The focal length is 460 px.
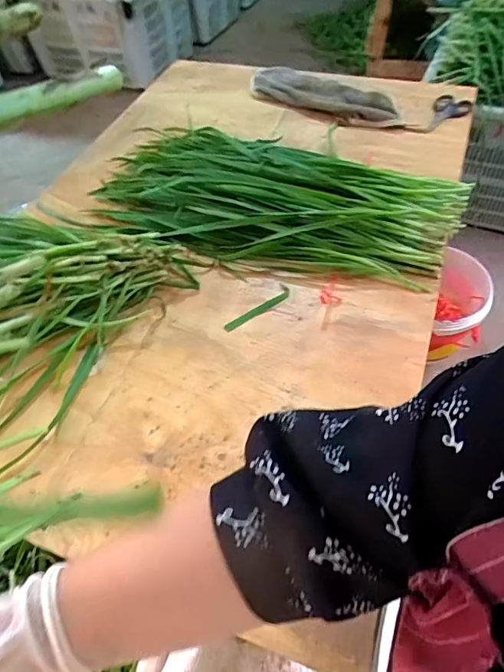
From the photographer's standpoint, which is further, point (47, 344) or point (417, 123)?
point (417, 123)

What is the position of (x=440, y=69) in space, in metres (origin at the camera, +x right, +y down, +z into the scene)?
(0.511, -0.722, 1.234)

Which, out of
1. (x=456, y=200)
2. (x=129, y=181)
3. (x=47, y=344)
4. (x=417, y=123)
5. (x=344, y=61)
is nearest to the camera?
(x=47, y=344)

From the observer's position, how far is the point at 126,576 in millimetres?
235

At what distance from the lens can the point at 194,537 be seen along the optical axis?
9.77 inches

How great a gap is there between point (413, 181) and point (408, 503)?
1.680ft

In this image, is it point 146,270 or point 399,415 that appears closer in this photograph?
point 399,415

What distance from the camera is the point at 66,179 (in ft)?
2.42

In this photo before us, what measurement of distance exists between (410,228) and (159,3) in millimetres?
1746

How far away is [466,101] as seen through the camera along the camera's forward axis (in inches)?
32.55

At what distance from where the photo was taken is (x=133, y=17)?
1751mm

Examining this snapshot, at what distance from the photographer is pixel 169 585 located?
0.765ft

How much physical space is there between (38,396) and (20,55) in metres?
2.30

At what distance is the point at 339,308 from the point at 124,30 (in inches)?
70.53

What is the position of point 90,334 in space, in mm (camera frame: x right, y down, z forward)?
(-187, -1, 526)

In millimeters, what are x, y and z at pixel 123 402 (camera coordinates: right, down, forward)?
(-136, 70, 485)

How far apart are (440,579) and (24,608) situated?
0.20 meters

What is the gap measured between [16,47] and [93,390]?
7.802 feet

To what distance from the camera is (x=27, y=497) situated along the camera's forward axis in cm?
43.4

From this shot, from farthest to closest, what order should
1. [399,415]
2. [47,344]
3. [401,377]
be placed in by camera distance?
[47,344] > [401,377] > [399,415]

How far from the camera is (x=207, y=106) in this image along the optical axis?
0.85 metres

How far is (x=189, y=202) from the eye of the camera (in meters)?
0.64

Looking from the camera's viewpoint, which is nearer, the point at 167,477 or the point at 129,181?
the point at 167,477
